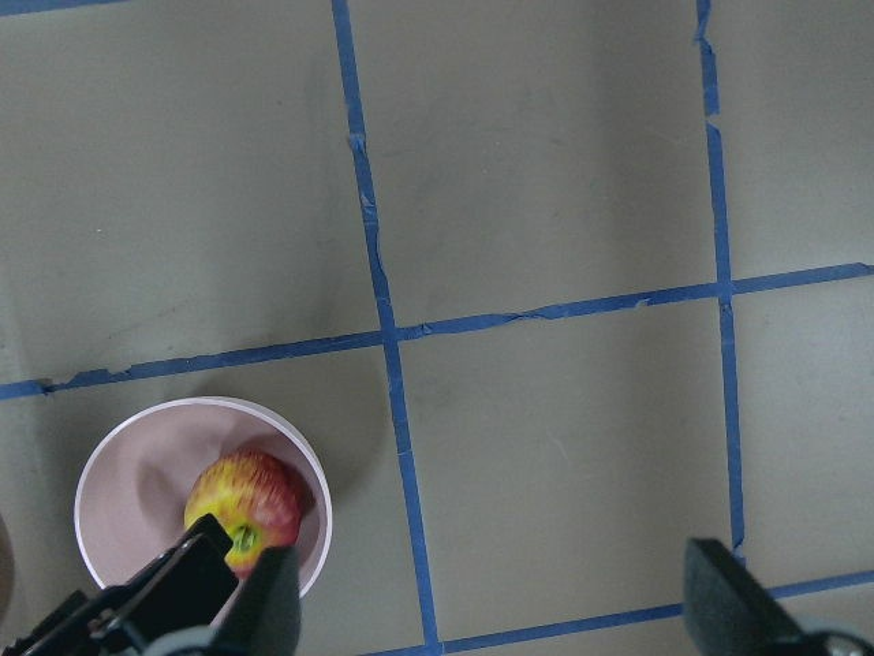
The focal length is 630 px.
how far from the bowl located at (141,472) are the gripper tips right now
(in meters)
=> 0.330 m.
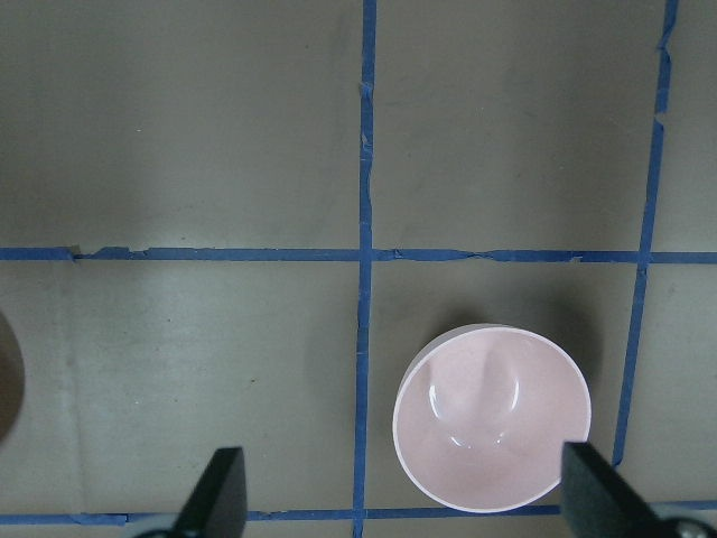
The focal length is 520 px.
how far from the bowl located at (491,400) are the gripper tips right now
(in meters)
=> 0.313 m.
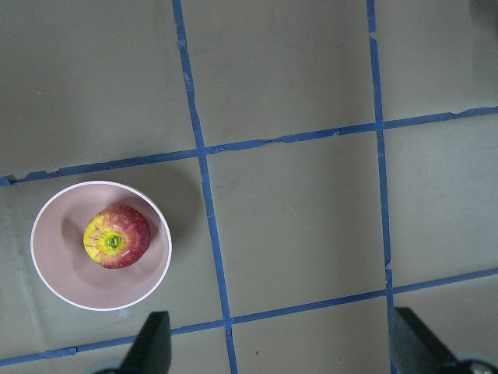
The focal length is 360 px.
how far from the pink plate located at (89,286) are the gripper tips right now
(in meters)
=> 0.346 m.
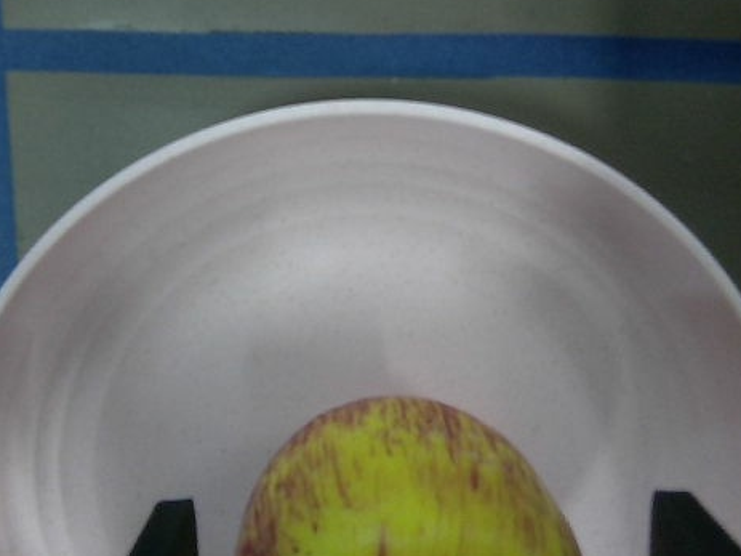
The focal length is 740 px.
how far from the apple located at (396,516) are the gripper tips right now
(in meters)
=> 0.035 m.
